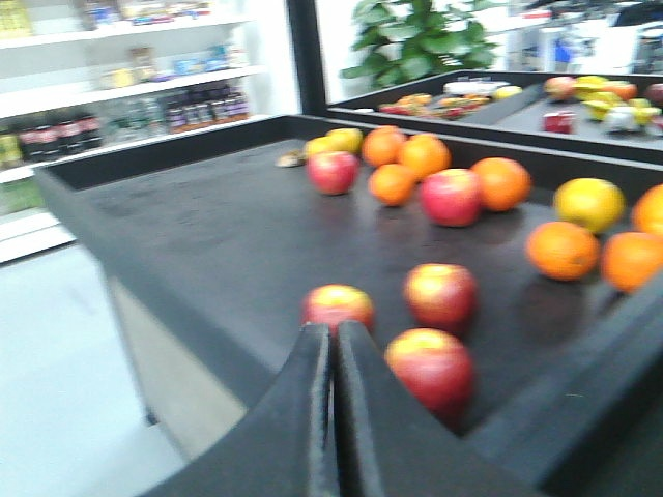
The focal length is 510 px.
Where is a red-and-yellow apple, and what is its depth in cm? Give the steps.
Location: (438, 290)
Edge pixels: (404, 284), (476, 305)
Span in pixels = sqrt((476 - 404)^2 + (305 - 284)^2) = 75 px
Actual span: about 7.7 cm
Depth = focal length * actual span / span in pixels = 510 * 7.7 / 75 = 52.4 cm
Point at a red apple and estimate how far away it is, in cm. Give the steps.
Location: (429, 359)
Edge pixels: (402, 334), (470, 402)
Span in pixels = sqrt((470 - 402)^2 + (402 - 334)^2) = 96 px
Actual span: about 7.7 cm
Depth = focal length * actual span / span in pixels = 510 * 7.7 / 96 = 40.9 cm
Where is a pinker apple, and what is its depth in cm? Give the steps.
Location: (333, 171)
Edge pixels: (307, 172), (358, 172)
Span in pixels = 358 - 307 = 51 px
Actual span: about 10.5 cm
Depth = focal length * actual span / span in pixels = 510 * 10.5 / 51 = 105.0 cm
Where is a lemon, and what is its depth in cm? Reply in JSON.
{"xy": [591, 202], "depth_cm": 73.0}
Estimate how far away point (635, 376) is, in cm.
39.2
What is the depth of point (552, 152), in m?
0.94
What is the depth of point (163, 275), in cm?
61.1
